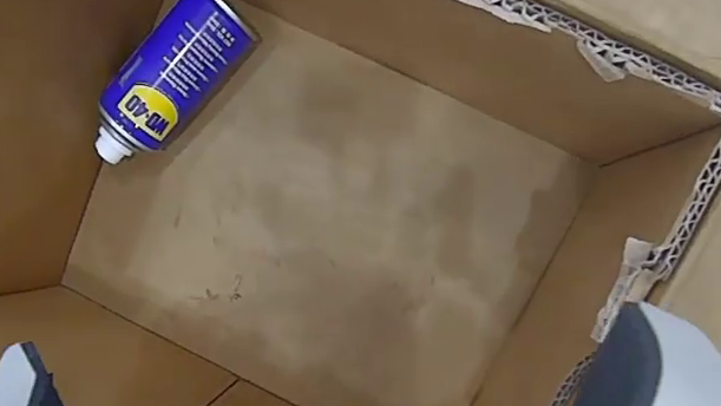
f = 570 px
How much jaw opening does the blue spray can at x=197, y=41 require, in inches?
Roughly 1.9 in.
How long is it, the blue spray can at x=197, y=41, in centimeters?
Roughly 12.2 cm.
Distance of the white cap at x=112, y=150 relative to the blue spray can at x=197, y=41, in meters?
Roughly 0.089 m.
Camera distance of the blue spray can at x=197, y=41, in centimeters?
Roughly 32.7 cm.
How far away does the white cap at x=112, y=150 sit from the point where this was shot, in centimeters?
Roughly 35.7 cm.
